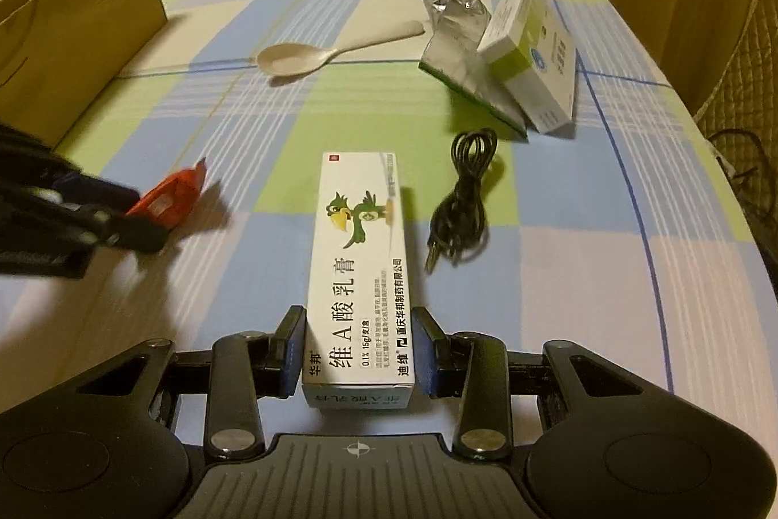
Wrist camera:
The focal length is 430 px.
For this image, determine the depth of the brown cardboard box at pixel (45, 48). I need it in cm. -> 28.7 cm
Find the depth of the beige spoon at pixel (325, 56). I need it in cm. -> 35.7 cm
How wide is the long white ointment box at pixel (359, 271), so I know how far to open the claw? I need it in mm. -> 35 mm
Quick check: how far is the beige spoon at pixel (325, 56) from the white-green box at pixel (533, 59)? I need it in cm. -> 18.7 cm
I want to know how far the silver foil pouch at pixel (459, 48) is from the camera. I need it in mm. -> 252 mm
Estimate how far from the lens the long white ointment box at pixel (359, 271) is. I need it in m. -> 0.151 m
